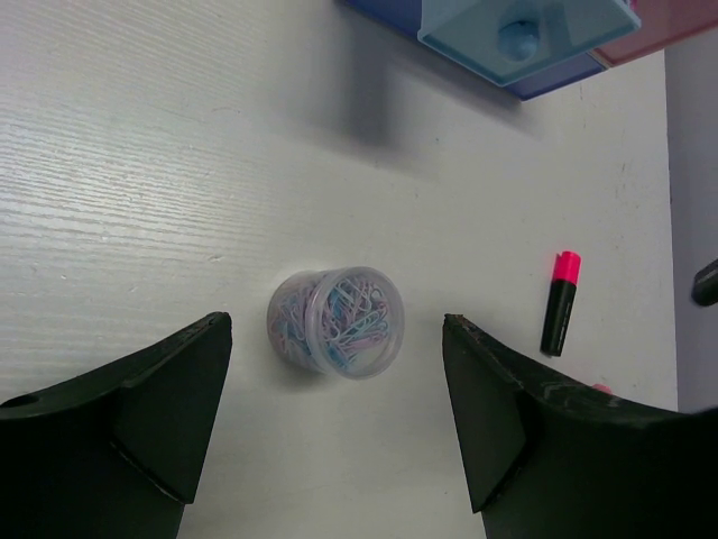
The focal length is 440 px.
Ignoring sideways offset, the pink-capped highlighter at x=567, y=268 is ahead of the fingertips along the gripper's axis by 20.0cm.
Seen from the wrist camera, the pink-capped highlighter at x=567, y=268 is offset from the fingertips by 21.9cm right.
